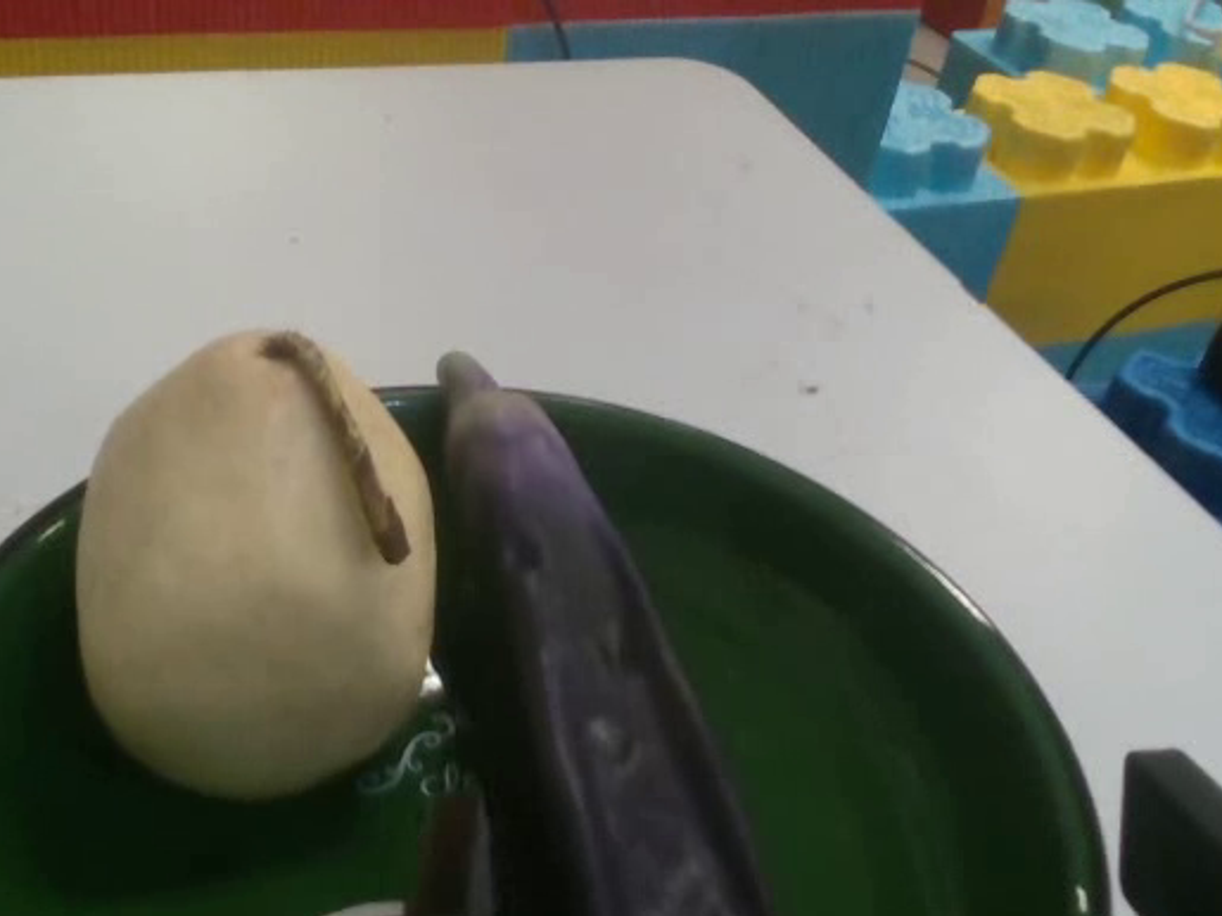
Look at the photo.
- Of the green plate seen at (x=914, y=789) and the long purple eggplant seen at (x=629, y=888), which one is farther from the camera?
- The green plate.
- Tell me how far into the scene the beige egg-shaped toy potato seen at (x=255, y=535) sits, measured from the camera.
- 24.1 centimeters.
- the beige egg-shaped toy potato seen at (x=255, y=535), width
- 6.3 centimeters.
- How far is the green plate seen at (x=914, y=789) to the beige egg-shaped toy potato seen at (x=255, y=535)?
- 14.9 centimeters.
